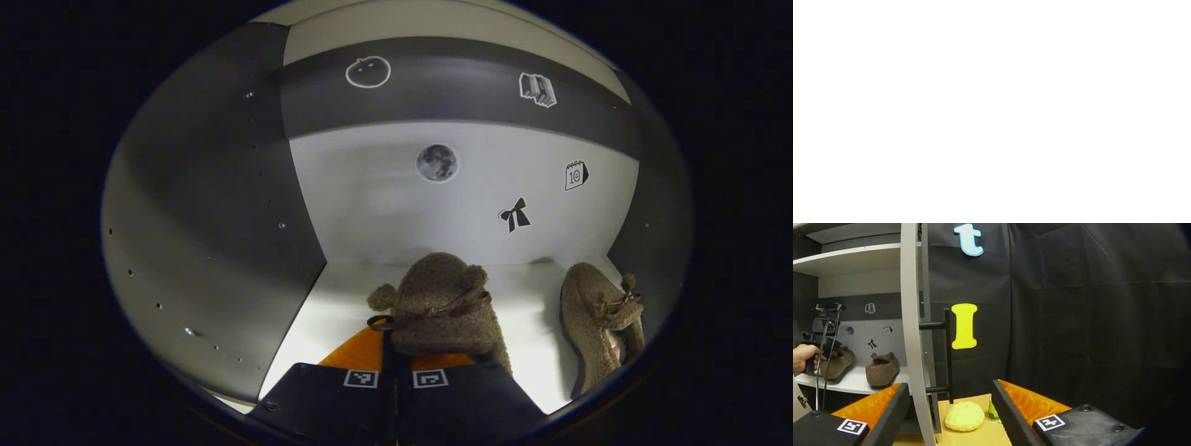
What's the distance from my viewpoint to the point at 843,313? 0.510 m.
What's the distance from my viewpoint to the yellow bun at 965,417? 0.638 m.
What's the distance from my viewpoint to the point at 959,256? 0.963 m.
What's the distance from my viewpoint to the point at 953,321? 1.028 m.
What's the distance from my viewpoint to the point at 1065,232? 0.677 m.
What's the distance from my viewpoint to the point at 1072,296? 0.764 m.
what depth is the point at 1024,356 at 1.120 m.
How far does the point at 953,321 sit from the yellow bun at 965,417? 0.643 m.
